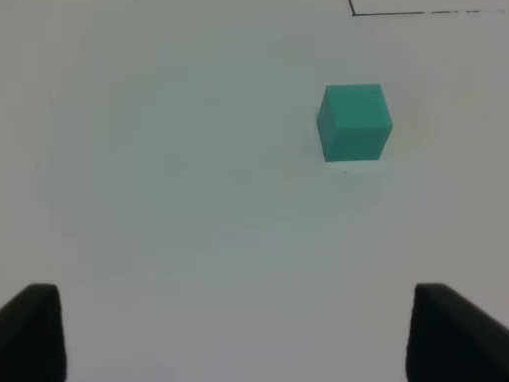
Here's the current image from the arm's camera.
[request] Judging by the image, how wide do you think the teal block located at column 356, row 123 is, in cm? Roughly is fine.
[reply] 6 cm.
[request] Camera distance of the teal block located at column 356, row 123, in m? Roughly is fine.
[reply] 0.41 m.
